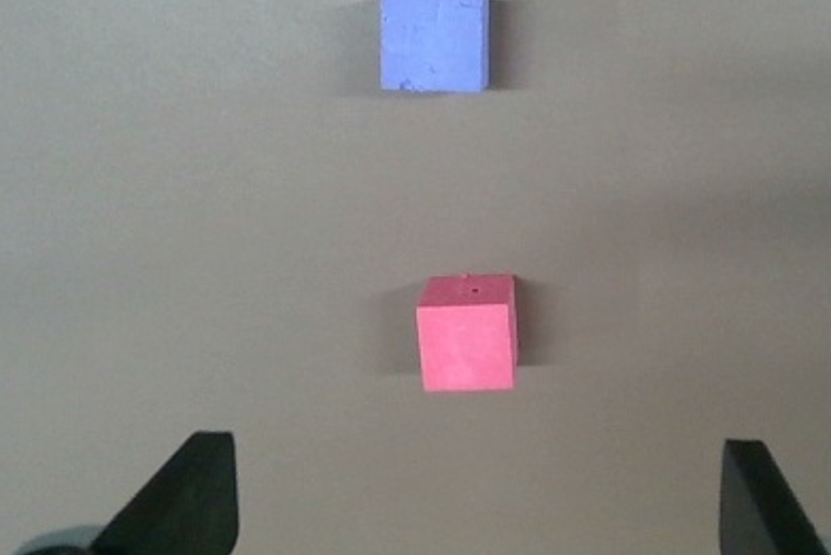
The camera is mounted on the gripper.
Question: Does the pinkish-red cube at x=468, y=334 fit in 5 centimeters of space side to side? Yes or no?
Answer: no

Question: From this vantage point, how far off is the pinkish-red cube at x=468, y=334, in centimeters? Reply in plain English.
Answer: From the lens, the pinkish-red cube at x=468, y=334 is about 53.4 centimeters away.

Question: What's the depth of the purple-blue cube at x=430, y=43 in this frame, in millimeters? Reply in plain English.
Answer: Along the camera's viewing axis, the purple-blue cube at x=430, y=43 is 497 millimeters out.

